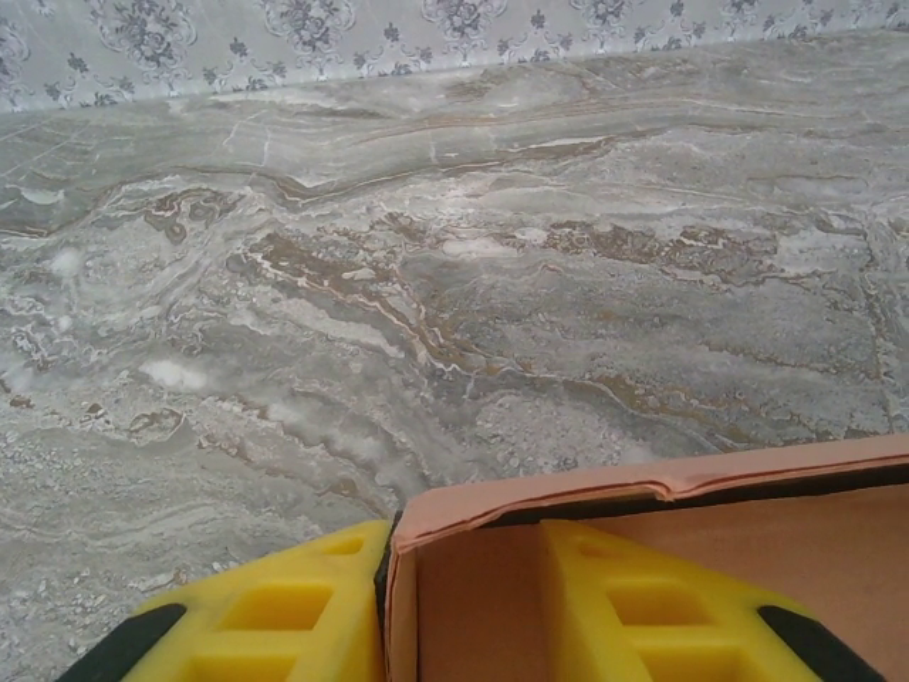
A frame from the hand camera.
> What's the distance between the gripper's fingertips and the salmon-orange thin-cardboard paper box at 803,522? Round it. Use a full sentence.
From the fingertips, the distance to the salmon-orange thin-cardboard paper box at 803,522 comes to 6 cm.
